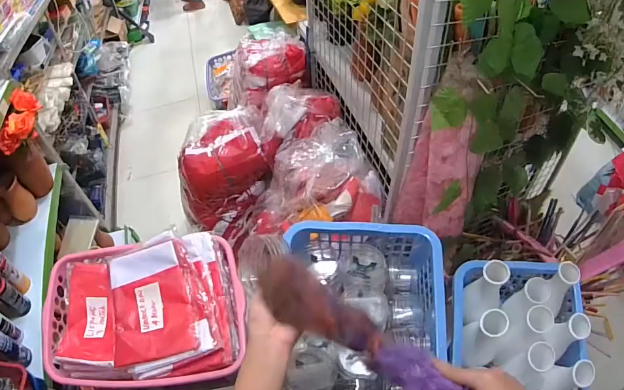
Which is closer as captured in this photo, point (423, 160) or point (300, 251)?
point (300, 251)

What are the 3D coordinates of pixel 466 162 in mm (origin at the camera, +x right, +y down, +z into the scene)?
(337, -63, 826)

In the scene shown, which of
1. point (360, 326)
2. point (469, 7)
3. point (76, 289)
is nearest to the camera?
point (360, 326)

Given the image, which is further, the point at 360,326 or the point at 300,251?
the point at 300,251

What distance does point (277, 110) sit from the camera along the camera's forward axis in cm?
131.2

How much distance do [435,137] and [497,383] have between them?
55.3 cm

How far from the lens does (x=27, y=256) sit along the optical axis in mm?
1043

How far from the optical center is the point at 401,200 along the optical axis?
41.22 inches

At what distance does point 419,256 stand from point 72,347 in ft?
2.501

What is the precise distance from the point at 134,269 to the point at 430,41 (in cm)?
76.0

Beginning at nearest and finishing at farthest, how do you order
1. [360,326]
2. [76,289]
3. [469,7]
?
[360,326]
[469,7]
[76,289]

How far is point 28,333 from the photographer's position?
88.4 cm

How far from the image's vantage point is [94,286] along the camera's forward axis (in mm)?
803

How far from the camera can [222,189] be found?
1448 mm

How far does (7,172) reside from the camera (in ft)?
3.343

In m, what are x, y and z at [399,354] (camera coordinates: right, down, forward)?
(0.098, 0.184, 0.423)

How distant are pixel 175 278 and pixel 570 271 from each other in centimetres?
82.0

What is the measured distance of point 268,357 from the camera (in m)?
0.453

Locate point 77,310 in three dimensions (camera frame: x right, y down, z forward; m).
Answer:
(-0.520, 0.282, 0.768)

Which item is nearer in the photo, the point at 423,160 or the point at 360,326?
the point at 360,326

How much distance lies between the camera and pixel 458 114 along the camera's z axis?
745mm

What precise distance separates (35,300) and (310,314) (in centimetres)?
95.9

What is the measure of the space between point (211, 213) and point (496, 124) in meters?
1.101
